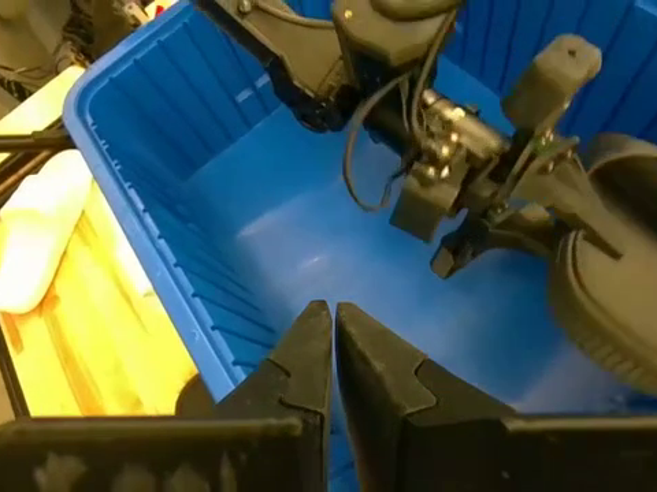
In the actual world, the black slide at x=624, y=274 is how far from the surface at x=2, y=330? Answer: Straight line: 0.720 meters.
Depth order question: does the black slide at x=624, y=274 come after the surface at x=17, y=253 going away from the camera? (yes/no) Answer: no
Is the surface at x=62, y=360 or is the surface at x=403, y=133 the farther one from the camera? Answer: The surface at x=62, y=360 sits farther back.
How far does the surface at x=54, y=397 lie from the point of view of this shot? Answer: Approximately 0.546 meters.
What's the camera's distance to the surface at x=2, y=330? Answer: Its depth is about 0.599 meters.
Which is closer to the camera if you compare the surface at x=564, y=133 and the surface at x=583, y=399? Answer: The surface at x=583, y=399 is closer to the camera.
